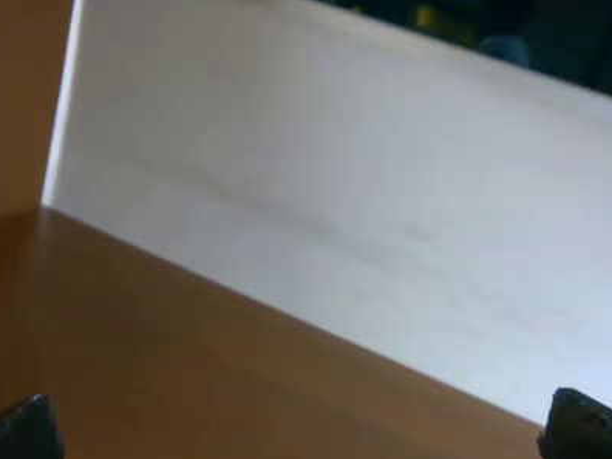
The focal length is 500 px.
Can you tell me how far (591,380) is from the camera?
23.38 inches

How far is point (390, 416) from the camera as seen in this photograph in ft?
1.751

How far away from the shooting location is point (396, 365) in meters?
0.644

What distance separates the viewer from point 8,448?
3.07 inches

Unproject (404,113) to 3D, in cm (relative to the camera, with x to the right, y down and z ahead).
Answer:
(11.4, -13.5, 58.7)

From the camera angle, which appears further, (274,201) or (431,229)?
(274,201)

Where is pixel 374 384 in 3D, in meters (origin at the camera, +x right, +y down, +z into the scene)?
(0.081, 0.181, 0.584)

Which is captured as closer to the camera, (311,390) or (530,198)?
(311,390)

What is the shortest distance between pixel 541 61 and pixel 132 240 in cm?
57.8

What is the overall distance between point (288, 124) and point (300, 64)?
0.073 m

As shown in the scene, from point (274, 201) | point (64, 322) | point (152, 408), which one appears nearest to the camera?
point (152, 408)

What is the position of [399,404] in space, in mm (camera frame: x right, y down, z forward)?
(106, 197, 562)

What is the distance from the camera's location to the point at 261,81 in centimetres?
62.3

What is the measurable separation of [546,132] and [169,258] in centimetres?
51.0

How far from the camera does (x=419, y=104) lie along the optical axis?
58.0 centimetres

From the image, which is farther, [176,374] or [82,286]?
[82,286]

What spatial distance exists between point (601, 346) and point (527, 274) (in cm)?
12.1

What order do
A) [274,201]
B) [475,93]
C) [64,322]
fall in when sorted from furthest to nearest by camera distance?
[274,201]
[475,93]
[64,322]

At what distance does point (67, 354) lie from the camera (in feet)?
1.517

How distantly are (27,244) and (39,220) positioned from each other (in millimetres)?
86

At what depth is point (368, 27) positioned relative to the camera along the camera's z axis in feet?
1.896

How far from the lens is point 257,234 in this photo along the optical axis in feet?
2.201

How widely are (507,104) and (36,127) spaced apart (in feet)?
1.970
